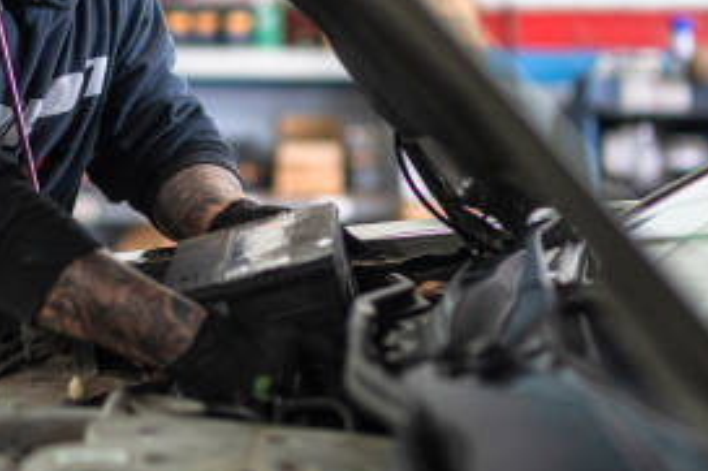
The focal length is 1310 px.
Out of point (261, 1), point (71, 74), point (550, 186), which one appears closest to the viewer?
point (550, 186)

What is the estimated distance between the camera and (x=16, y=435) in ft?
3.95

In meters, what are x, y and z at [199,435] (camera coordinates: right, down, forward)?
(-0.14, 0.18, 1.16)

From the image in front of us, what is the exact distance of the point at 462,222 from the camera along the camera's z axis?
70.5 inches

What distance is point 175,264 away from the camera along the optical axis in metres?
1.64

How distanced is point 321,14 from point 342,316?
331mm

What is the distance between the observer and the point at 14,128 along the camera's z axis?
6.74 feet

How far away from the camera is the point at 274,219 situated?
1.73m

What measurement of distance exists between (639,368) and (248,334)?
17.9 inches

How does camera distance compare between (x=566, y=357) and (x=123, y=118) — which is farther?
(x=123, y=118)

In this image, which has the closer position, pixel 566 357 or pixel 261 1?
pixel 566 357

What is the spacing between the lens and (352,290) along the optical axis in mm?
1545

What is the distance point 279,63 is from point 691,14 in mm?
2314

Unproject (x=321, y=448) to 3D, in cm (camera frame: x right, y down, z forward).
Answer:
(-3, 18, 113)

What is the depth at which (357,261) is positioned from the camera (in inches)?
71.8

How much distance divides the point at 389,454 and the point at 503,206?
60 cm

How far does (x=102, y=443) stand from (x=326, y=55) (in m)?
5.23

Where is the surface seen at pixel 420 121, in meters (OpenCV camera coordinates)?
(0.07, -0.12, 1.43)

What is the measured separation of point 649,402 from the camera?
1068 millimetres

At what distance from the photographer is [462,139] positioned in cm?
113

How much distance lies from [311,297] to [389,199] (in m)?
4.89

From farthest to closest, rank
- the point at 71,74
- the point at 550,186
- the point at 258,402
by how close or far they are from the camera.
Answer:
the point at 71,74
the point at 258,402
the point at 550,186
